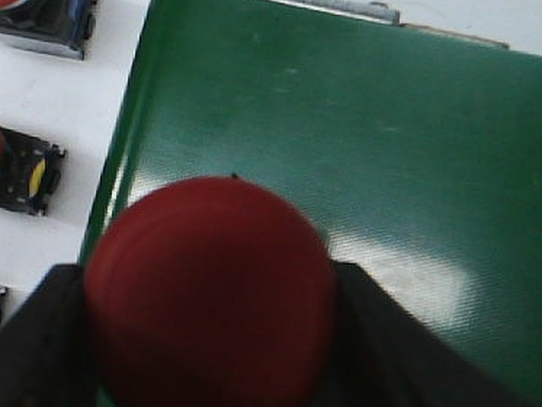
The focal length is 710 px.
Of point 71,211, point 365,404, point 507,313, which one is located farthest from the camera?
point 71,211

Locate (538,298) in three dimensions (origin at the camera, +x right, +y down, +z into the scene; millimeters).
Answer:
(75, 26, 214)

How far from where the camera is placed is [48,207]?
28.7 centimetres

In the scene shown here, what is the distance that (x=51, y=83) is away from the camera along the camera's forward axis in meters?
0.291

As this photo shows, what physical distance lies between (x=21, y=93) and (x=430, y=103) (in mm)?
170

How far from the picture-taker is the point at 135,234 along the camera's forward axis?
4.23 inches

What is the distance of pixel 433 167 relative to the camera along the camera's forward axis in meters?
0.217

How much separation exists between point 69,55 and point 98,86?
1.7 centimetres

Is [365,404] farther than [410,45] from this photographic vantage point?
No

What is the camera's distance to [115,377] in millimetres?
107

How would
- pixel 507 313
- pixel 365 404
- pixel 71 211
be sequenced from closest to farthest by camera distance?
pixel 365 404
pixel 507 313
pixel 71 211

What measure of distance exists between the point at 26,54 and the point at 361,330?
23.7cm

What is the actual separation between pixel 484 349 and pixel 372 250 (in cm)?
4.0

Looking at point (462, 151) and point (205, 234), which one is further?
point (462, 151)

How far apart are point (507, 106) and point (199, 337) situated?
0.479ft

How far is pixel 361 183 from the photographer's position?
0.711ft

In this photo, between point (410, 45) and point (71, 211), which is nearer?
point (410, 45)

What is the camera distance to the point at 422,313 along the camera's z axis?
0.702 feet

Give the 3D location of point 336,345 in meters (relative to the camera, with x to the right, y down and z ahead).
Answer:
(0.010, 0.022, 0.113)

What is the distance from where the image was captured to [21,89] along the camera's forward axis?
0.291 metres

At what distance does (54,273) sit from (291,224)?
3.9cm

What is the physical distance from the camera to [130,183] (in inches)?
8.58

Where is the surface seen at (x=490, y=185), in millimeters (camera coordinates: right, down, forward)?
(63, -6, 216)
